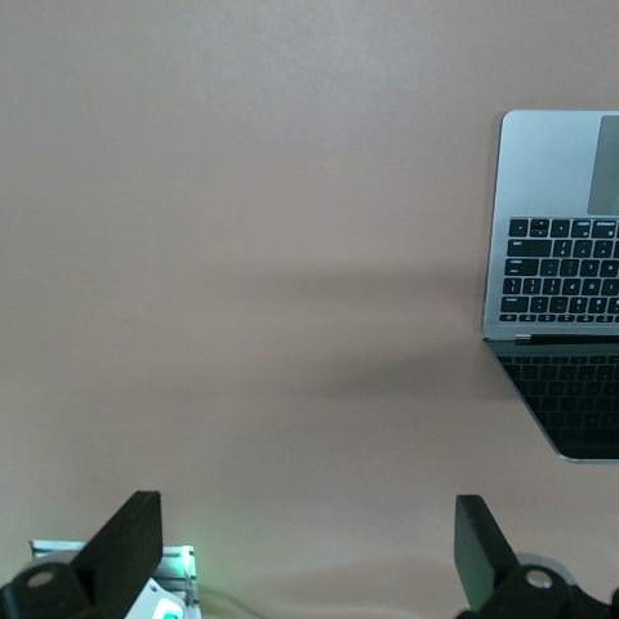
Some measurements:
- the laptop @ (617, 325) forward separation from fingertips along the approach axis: 32.4 cm
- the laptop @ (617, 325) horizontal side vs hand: right
